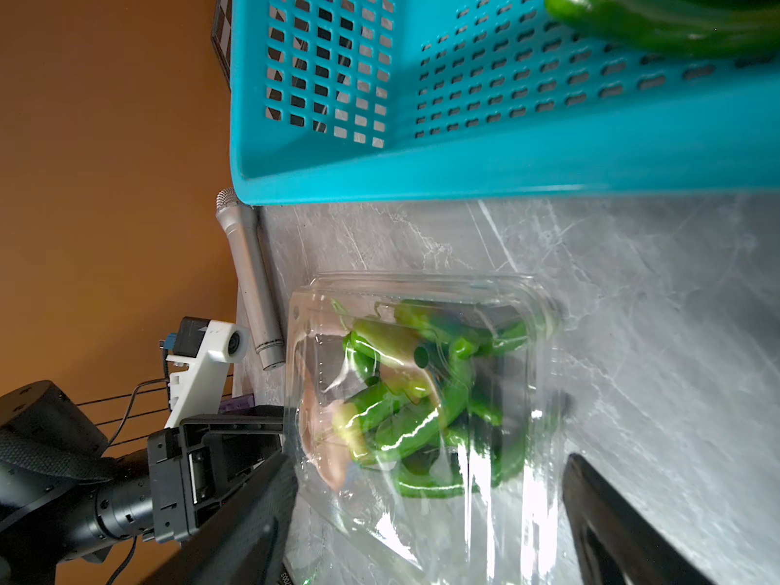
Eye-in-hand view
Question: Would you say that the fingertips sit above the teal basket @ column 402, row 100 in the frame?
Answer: No

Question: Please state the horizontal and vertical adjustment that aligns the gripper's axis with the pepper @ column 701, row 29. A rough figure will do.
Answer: Right 4 inches, up 4 inches

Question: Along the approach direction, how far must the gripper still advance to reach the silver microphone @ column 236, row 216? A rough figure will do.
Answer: About 14 inches

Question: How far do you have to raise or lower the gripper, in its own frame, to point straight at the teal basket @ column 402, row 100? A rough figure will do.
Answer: Up 4 inches

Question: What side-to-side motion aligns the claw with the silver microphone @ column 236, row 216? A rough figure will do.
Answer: Left 10 inches

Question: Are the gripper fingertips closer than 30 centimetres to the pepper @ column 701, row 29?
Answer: Yes

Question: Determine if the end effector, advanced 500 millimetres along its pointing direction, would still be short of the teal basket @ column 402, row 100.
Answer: No

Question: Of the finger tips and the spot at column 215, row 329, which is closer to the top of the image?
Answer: The spot at column 215, row 329

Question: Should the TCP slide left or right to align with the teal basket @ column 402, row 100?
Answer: Left

